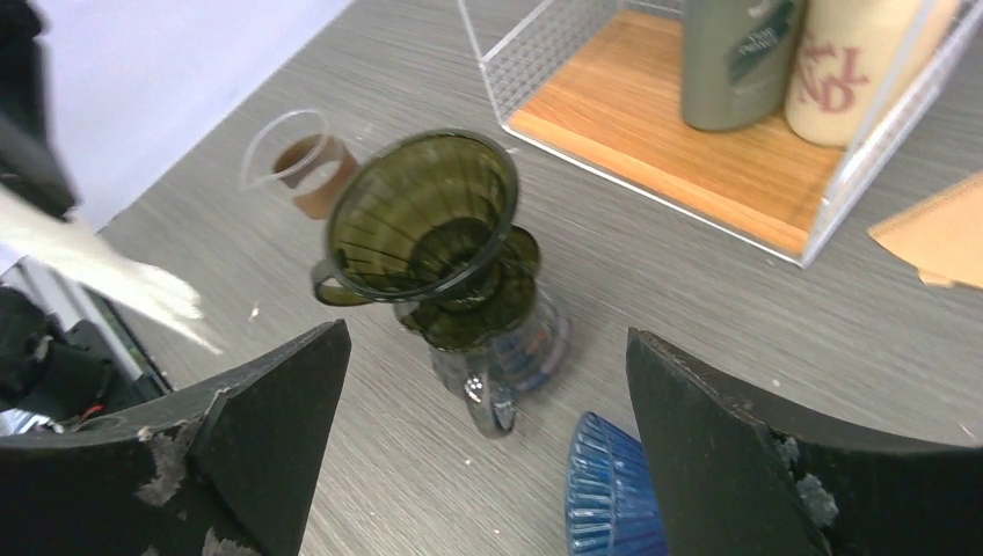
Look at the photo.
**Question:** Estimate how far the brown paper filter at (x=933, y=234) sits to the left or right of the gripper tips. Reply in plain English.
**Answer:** 30.0cm to the right, approximately.

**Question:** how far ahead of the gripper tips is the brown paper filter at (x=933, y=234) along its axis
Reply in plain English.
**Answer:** 15.6cm or so.

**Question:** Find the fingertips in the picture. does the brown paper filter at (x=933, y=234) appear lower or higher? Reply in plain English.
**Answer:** In the picture, the brown paper filter at (x=933, y=234) appears higher than the fingertips.

